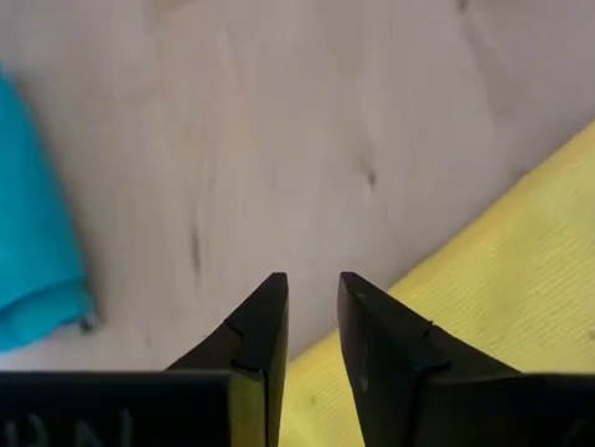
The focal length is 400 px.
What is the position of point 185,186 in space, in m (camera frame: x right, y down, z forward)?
(-0.055, -0.018, 0.193)

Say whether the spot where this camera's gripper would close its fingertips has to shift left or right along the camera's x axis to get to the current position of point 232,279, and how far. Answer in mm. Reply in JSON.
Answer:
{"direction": "left", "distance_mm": 33}

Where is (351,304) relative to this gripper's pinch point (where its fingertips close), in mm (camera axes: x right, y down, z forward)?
(8, -3, -23)

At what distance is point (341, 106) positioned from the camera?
174mm

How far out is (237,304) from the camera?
0.181m

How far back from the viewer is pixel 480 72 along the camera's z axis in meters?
0.159

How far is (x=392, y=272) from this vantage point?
163mm

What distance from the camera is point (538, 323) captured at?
0.143 m

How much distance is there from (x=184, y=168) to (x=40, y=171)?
8.1 cm

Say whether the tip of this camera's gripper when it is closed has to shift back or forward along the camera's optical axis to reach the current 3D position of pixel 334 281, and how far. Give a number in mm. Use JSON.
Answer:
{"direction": "forward", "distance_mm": 60}

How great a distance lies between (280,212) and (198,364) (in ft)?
0.400

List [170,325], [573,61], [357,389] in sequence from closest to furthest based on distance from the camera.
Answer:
[357,389] < [573,61] < [170,325]

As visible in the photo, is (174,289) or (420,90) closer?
(420,90)

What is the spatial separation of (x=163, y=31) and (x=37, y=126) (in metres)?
0.095

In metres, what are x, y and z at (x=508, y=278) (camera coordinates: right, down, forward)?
(0.075, 0.020, 0.147)

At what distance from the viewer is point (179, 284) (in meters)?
0.191

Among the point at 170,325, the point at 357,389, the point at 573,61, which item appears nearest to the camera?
the point at 357,389

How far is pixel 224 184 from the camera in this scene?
0.613 feet

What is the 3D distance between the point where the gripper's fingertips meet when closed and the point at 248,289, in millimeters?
76

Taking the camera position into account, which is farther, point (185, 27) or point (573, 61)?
point (185, 27)

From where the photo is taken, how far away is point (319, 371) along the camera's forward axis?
0.543ft

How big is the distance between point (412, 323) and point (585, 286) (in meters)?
0.098

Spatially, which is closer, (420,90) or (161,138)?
(420,90)

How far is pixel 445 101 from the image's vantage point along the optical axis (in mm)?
162

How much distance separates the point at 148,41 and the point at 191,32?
0.086 ft

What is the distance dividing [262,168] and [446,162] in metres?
0.077

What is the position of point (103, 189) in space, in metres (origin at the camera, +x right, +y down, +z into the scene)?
(-0.104, -0.018, 0.207)
